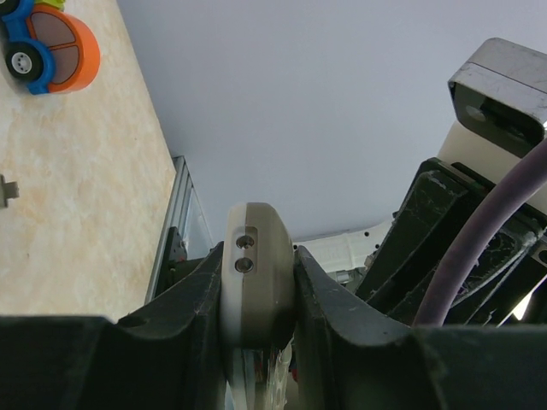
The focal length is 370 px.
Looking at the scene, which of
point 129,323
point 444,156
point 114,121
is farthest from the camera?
point 114,121

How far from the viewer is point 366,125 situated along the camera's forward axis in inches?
29.90

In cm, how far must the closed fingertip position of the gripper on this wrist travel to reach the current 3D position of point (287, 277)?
4.2

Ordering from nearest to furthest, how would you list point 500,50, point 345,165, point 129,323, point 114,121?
point 129,323
point 500,50
point 114,121
point 345,165

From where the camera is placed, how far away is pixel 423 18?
0.646m

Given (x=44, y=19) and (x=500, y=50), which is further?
(x=44, y=19)

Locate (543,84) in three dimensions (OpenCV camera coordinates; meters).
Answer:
(0.096, -0.043, 0.133)

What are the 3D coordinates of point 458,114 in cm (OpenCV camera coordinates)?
(8.5, -4.2, 17.3)

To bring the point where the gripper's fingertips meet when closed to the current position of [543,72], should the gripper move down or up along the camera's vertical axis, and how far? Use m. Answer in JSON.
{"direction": "up", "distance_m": 0.067}

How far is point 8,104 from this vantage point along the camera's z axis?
26.4 centimetres

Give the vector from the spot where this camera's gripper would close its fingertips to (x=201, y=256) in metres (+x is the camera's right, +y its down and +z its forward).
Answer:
(-0.149, 0.091, 0.633)

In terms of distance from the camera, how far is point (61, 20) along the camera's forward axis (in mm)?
274

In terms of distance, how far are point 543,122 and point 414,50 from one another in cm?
62.3

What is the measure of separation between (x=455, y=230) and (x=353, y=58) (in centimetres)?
57.8

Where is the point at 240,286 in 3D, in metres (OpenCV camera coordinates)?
(-0.009, 0.022, 0.098)

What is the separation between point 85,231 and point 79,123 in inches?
4.41

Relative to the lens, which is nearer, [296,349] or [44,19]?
[296,349]

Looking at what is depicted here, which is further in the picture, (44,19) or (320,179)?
(320,179)

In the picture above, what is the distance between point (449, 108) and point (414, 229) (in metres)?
0.669

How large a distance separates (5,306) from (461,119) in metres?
0.288

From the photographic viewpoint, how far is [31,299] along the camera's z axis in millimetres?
256

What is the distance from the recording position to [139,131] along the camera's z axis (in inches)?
21.27

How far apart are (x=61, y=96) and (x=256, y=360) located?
34.4 cm

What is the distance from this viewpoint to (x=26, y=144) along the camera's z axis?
10.92 inches

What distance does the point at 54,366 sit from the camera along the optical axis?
0.031 m

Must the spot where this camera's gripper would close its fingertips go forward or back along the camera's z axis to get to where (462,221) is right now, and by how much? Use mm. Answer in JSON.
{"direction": "forward", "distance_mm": 23}

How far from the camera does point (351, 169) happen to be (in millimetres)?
820
